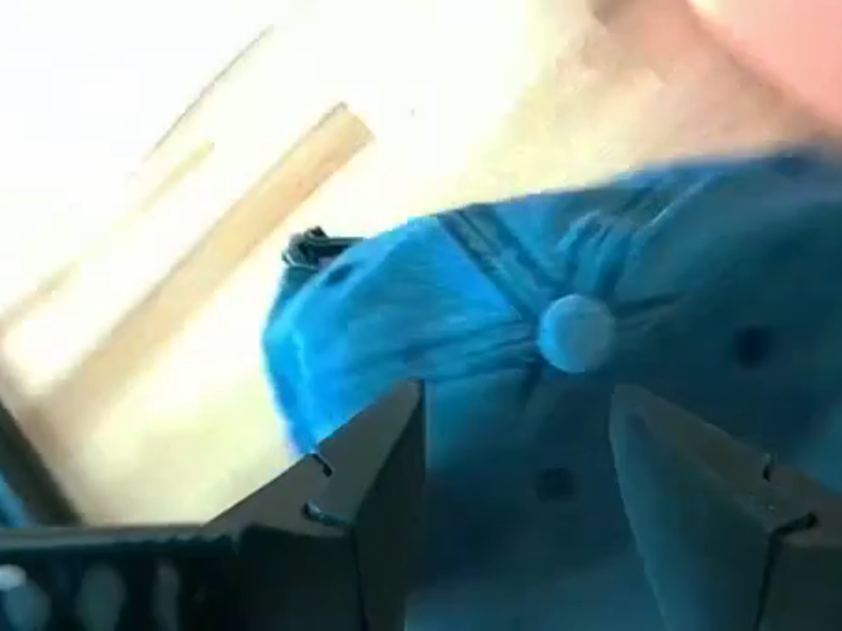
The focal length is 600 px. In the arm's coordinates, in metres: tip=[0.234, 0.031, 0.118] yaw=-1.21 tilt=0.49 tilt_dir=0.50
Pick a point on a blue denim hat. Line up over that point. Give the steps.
Blue denim hat: at (702, 280)
Where the gripper would land: (524, 402)
Error right in the picture ≈ 0.046 m
Error up in the picture ≈ 0.031 m
Picture right, in the arm's axes = (cos(yaw), sin(yaw)) = (cos(-1.21), sin(-1.21)) = (0.353, -0.936)
Picture up, in the arm's axes = (-sin(yaw), cos(yaw)) = (0.936, 0.353)
Move = error right · picture right + error up · picture up = 0.046 · (0.353, -0.936) + 0.031 · (0.936, 0.353) = (0.045, -0.032) m
New position = tip + move = (0.234, 0.031) + (0.045, -0.032) = (0.279, -0.001) m
Distance to move = √(0.045² + (-0.032)²) = 0.055 m
Lined up before the move (within 0.02 m)? 0.055 ≥ 0.02, so no
